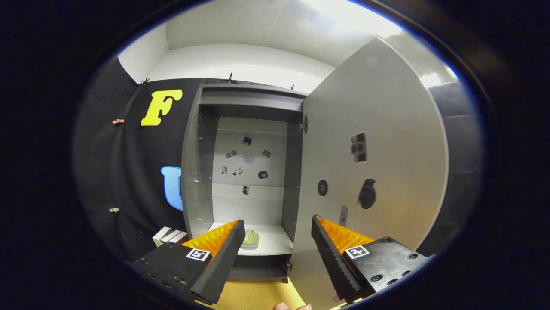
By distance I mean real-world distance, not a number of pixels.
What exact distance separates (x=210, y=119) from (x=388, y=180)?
0.594 meters

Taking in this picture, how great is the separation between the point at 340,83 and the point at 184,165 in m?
0.441

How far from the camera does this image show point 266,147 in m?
0.683

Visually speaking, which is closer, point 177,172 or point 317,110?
point 317,110

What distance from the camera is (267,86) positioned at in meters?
0.391

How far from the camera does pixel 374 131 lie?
0.165 m

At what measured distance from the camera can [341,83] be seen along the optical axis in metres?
0.231

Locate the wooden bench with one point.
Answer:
(249,297)

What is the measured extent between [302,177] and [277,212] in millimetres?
362

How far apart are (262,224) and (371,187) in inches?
24.20

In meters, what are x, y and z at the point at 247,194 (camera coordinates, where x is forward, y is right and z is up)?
(0.642, -0.149, -0.186)

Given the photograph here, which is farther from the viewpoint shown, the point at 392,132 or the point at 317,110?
the point at 317,110

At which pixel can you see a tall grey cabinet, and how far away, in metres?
(202,172), 0.465 metres

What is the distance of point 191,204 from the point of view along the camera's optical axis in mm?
356

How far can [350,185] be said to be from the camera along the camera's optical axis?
0.682 feet

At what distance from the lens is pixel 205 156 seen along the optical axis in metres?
0.496

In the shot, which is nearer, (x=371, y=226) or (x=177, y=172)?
(x=371, y=226)

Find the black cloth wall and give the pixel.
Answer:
(137, 181)

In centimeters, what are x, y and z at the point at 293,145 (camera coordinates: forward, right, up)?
(57.2, 6.0, 7.2)

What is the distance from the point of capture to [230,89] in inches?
14.63
